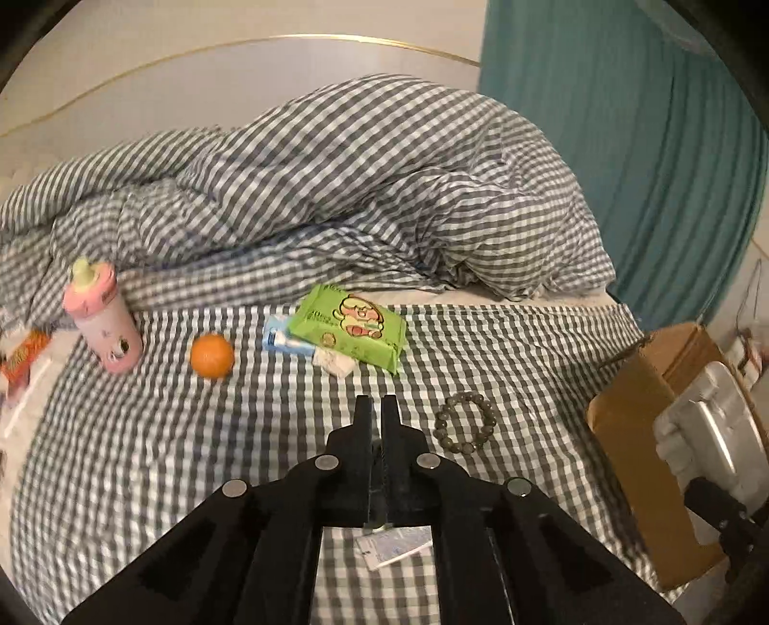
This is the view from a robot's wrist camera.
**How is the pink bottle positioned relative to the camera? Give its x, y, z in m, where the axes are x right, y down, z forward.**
(-0.339, 0.022, 0.286)

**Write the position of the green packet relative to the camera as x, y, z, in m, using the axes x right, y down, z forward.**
(-0.049, -0.013, 0.348)

